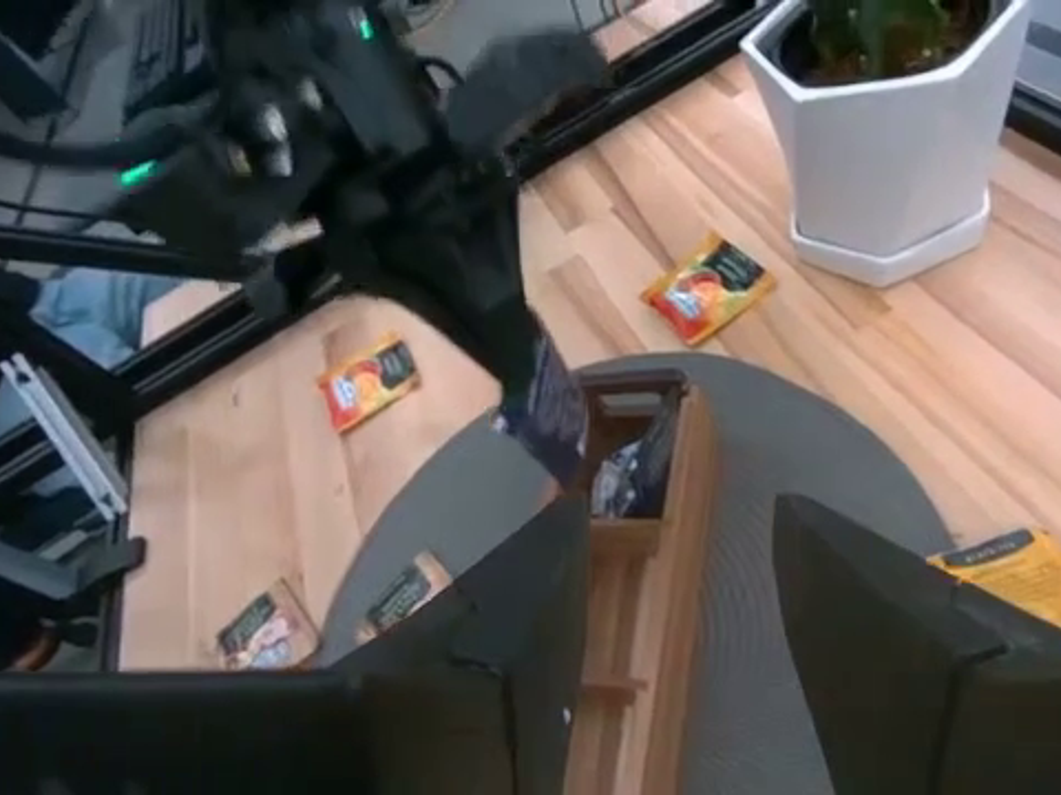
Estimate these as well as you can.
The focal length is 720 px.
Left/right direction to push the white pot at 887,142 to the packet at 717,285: left.
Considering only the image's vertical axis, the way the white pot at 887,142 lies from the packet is up.
